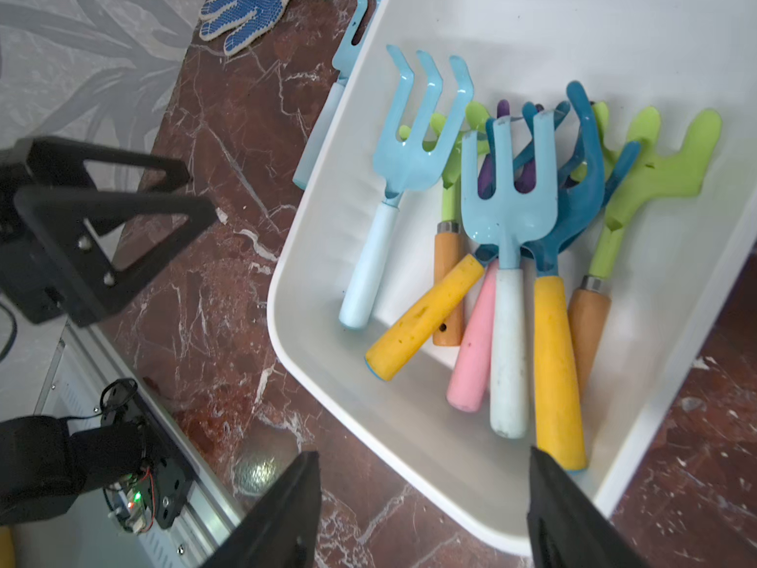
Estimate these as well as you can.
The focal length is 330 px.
Compared with the yellow handle @ (559, 432), the jaws are further to the left in the image.
For the storage box @ (739, 49) to get to the pink handle @ (472, 367), it must be dragged across the image to the left.
The vertical direction in the image that takes the gripper toward the storage box @ (739, 49) is up.
